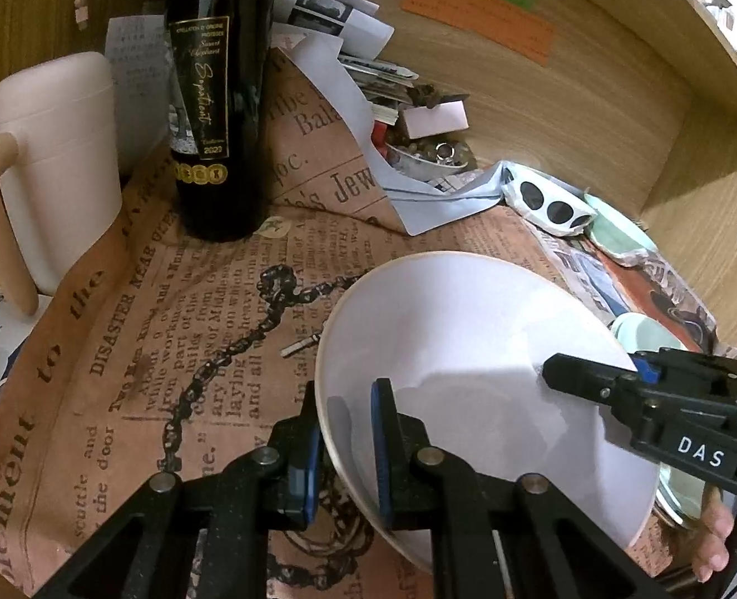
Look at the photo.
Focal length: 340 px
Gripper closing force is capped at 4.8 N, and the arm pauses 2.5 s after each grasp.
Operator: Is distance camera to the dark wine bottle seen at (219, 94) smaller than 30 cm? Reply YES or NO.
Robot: YES
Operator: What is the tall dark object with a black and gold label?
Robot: A wine bottle
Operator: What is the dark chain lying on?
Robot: The dark chain is lying on the brown newspaper-print sheet.
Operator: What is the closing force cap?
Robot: 4.8 N
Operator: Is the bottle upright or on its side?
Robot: Upright
